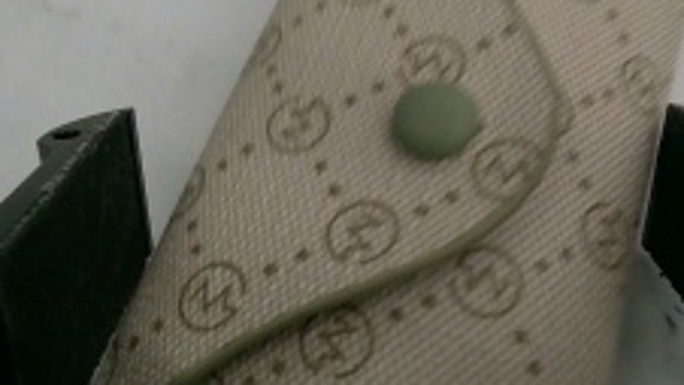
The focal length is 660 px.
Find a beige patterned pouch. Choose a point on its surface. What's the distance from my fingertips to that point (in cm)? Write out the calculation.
Where the fingertips would meet: pixel (396, 219), depth ≈ 11.2 cm
Beige patterned pouch: pixel (373, 310), depth ≈ 7.3 cm
Ahead = object depth − fingertip depth = 7.3 − 11.2 = -3.9 cm
Right of the fingertips ≈ -0.6 cm
Down from the fingertips ≈ 0.8 cm
Straight-line distance = √(ahead² + right² + down²) = √((-3.9)² + (-0.6)² + 0.8²) = 4.0 cm
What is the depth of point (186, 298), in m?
0.076
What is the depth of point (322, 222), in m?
0.076
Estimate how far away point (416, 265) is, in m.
0.072
